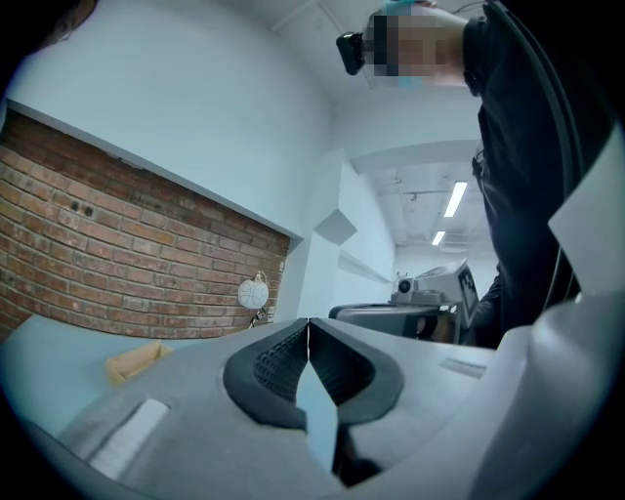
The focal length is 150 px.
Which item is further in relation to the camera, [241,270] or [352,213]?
[352,213]

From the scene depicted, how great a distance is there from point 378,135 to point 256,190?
107.5cm

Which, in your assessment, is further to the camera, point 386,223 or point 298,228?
point 386,223

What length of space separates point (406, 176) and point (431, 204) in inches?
45.62

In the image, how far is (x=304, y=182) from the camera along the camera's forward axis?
948 millimetres

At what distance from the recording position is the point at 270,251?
3.044 ft

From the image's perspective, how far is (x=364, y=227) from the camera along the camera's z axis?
6.762 ft

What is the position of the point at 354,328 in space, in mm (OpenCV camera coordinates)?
(30, 52, 88)

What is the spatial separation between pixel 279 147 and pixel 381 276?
3355 millimetres

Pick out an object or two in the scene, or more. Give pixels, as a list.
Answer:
- ceiling strip lights (453,200)

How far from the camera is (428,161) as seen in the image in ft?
2.809

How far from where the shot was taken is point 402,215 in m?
3.436

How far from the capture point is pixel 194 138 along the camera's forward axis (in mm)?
408

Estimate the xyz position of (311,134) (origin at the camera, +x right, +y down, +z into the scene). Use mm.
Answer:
(11, -908, 981)

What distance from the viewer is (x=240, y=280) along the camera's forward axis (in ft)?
2.529

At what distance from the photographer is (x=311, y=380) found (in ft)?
1.618

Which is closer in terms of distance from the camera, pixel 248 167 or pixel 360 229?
pixel 248 167

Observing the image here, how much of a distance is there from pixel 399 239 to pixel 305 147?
5.056 meters
